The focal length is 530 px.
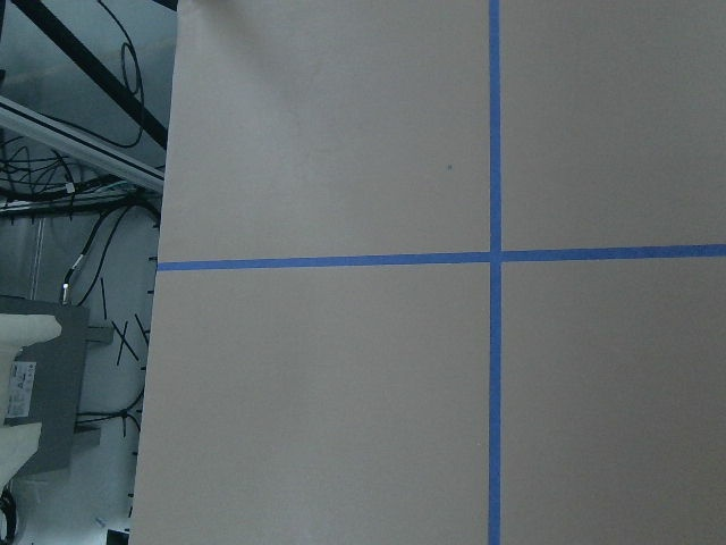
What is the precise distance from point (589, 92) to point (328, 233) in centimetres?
28.6

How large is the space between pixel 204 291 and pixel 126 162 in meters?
0.794

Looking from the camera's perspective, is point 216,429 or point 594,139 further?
point 216,429

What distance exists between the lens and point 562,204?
47.8 cm

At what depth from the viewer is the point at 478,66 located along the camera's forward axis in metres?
0.529

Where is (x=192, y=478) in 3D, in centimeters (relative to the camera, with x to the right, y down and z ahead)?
(-18.8, 22.5, 58.0)

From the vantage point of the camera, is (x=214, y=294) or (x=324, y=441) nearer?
(x=324, y=441)

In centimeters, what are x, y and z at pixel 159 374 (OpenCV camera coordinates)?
(-23.9, 11.6, 61.7)

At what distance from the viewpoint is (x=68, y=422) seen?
1.430m

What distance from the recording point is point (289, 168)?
0.593m

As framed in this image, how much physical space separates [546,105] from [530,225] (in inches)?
4.61

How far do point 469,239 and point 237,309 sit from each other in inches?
10.53

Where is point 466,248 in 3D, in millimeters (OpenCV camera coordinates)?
(100, -26, 505)

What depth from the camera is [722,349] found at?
41.7cm

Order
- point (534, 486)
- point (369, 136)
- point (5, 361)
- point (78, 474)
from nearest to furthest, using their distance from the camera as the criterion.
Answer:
point (534, 486), point (369, 136), point (5, 361), point (78, 474)

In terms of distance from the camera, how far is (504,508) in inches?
18.08

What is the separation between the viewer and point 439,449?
0.487 meters

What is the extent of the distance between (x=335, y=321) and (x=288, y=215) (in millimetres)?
133

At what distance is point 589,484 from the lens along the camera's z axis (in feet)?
1.436

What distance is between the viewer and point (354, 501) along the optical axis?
1.672 feet

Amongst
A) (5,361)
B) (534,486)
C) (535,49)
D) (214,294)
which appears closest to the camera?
(534,486)

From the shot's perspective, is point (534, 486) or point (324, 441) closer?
point (534, 486)

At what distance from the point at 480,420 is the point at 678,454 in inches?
6.19
